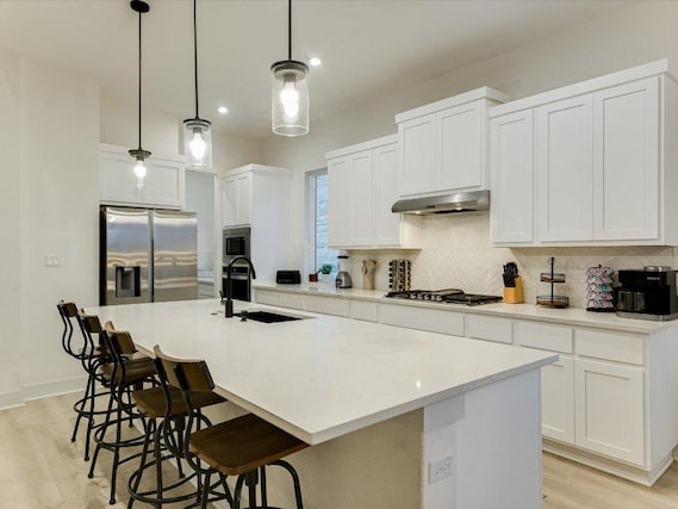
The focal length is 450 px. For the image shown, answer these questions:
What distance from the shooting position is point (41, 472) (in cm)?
269

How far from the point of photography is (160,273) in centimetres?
469

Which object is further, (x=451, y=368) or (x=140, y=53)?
(x=140, y=53)

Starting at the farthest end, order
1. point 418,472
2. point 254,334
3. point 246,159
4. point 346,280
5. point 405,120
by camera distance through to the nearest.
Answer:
point 246,159 → point 346,280 → point 405,120 → point 254,334 → point 418,472

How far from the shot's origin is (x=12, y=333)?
3.94 m

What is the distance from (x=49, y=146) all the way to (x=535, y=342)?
4505 mm

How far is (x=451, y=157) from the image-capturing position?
12.0ft

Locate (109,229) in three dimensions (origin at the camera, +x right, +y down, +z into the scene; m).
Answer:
(-2.27, -0.25, 4.37)

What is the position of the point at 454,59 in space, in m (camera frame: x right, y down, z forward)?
(0.99, -1.68, 3.85)

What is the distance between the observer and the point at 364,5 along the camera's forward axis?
9.98 feet

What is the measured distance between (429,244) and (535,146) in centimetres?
145

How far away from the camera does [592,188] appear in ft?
9.43

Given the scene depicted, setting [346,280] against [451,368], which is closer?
[451,368]

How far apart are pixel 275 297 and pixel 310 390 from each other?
4003 mm

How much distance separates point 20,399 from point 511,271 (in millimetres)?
4368

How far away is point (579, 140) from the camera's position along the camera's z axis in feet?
9.60

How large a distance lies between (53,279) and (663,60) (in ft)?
16.6

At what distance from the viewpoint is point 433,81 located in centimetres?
428

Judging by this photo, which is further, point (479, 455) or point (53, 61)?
point (53, 61)

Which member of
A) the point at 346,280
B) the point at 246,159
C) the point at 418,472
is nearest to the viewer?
the point at 418,472

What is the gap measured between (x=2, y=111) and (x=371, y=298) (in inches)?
143

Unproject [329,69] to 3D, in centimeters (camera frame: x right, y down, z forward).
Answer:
(-9, -170, 410)

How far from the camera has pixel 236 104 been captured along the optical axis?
5071 mm
